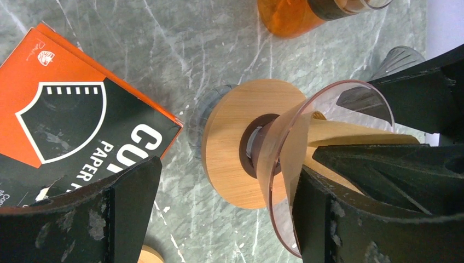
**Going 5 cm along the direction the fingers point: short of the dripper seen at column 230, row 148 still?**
No

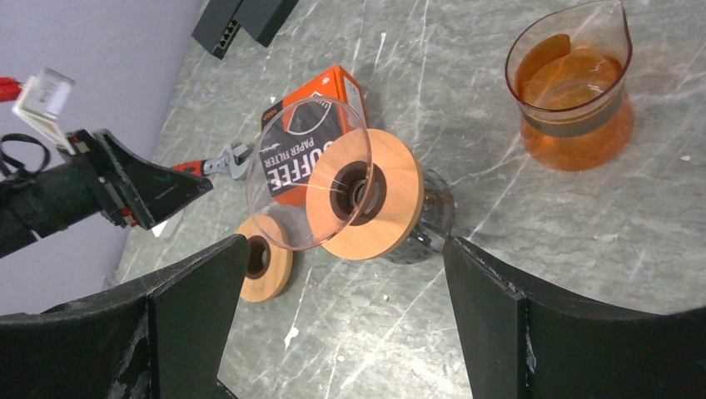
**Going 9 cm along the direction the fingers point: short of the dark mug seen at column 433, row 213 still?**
Yes

